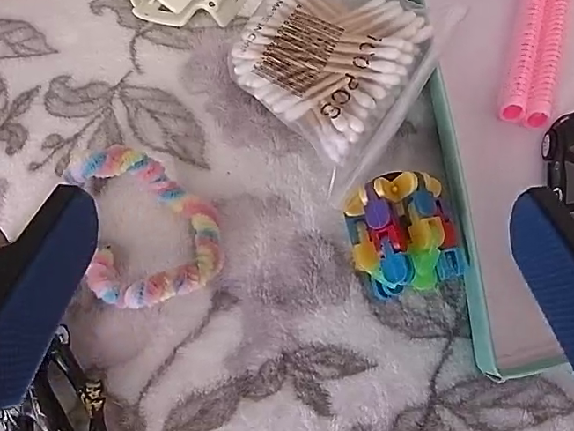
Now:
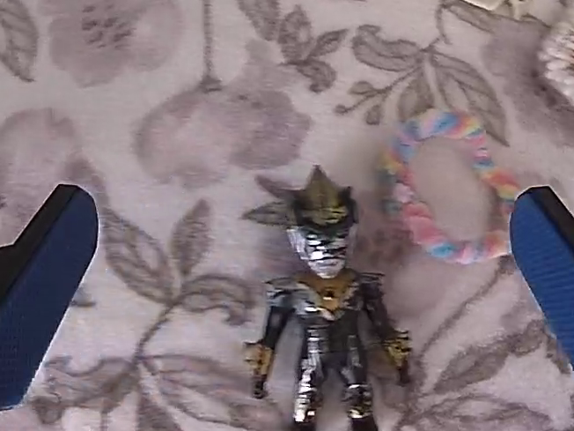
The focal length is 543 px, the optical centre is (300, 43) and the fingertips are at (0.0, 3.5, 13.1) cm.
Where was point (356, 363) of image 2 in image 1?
[42, 413]
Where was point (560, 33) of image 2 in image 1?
[248, 30]
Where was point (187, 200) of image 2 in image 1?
out of view
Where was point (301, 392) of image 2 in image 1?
out of view
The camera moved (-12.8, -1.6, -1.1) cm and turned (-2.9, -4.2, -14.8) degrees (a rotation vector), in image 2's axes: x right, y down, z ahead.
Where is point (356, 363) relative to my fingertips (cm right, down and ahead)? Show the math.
Match in image 1: (42, 413)
Lens distortion: too large to triangulate
Depth: about 16.4 cm
Right of the camera: about 2.0 cm
Down from the camera: about 11.1 cm
Offset = (right, down, depth) - fingertips = (2.0, 11.1, 16.4) - (0.0, 3.5, 13.1) = (2.0, 7.6, 3.3) cm
Would closing now pinch that exact spot? no
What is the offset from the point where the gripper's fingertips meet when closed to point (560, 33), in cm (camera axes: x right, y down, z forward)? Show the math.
Match in image 1: (248, 30)
Lens distortion: too large to triangulate
Depth: about 24.1 cm
Right of the camera: about 12.6 cm
Down from the camera: about -0.5 cm
Offset = (right, down, depth) - fingertips = (12.6, -0.5, 24.1) - (0.0, 3.5, 13.1) = (12.6, -4.0, 11.0) cm
Would closing now pinch that exact spot? no
